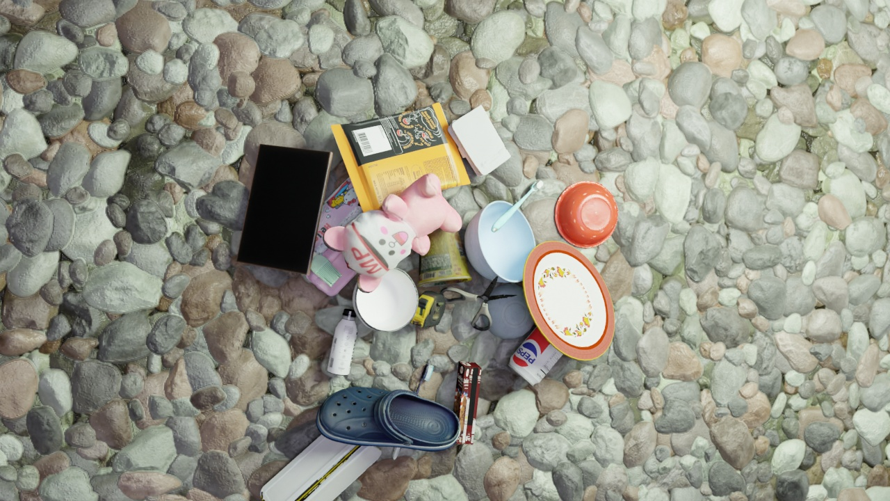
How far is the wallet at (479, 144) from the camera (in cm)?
117.5
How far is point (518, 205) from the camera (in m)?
1.143
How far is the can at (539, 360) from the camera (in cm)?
119.3
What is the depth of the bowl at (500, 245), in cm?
115.3
